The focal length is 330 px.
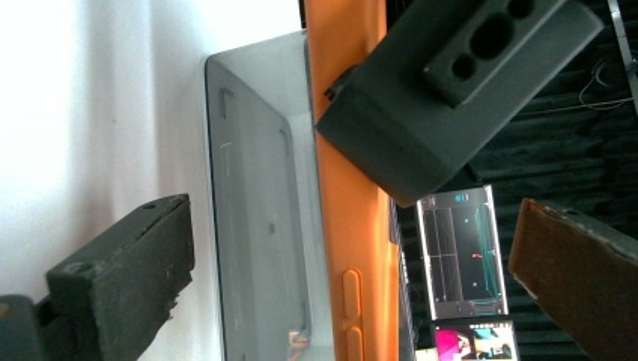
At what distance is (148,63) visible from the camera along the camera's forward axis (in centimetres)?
15.1

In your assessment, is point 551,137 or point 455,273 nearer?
point 455,273

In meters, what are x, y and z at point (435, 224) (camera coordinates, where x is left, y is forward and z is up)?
(-0.543, 1.518, -0.207)

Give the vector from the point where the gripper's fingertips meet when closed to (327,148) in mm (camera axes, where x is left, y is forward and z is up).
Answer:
(7, -56, 12)

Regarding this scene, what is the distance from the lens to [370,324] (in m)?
0.074

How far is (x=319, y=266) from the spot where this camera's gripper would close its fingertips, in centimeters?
28.7

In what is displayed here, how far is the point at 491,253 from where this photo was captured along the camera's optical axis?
147.9 centimetres

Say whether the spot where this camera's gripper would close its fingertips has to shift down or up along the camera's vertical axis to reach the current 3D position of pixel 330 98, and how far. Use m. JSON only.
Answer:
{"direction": "up", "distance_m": 0.019}

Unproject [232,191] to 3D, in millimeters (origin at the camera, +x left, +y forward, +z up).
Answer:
(55, 208, -7)

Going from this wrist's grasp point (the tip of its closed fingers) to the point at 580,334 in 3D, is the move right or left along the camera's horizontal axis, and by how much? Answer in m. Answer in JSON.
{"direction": "right", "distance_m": 0.057}

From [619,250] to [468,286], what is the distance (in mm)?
1628

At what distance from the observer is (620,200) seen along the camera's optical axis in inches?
66.67

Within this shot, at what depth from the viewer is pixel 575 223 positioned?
0.081 meters

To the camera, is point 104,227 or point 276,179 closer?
point 104,227

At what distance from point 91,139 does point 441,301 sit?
1.656 m

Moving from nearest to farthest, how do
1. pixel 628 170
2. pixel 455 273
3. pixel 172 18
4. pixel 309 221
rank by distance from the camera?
pixel 172 18 → pixel 309 221 → pixel 455 273 → pixel 628 170

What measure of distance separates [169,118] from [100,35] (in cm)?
4.4

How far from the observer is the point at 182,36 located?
18.2cm

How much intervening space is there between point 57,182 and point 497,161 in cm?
201.4

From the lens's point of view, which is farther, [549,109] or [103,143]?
[549,109]

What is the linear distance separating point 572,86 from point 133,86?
86.61 inches

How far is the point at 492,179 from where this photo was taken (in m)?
1.809

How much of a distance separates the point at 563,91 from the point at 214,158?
2.130m

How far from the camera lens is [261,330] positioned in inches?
8.60

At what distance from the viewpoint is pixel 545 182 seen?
175.5 cm

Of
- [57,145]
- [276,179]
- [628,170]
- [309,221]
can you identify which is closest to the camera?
[57,145]

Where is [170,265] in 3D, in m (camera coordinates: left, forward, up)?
(0.037, 0.082, -0.021)
